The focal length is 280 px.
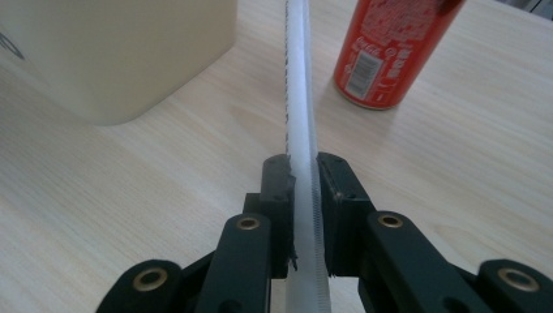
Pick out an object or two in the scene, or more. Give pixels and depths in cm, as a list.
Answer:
- thin white strip (301,118): 11.0 cm

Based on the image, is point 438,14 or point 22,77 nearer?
point 438,14

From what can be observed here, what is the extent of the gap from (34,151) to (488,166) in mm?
283

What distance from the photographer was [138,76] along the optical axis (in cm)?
16.3

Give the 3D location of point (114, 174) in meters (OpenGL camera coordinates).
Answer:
(-0.090, -0.010, -0.157)

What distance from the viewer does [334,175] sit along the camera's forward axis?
87mm

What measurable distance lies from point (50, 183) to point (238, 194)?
0.326 ft

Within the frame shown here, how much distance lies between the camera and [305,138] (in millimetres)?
104

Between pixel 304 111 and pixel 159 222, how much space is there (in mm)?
94

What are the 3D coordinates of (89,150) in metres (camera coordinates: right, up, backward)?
(-0.108, 0.003, -0.163)

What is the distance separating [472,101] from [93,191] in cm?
27.7

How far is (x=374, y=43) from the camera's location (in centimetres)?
16.7

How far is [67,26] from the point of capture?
121mm

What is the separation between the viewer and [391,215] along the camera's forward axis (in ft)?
0.234

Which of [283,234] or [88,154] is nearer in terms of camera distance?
[283,234]

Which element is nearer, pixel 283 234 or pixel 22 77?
pixel 283 234

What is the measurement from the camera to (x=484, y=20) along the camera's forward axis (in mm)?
312

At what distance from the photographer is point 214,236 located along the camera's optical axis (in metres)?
0.144
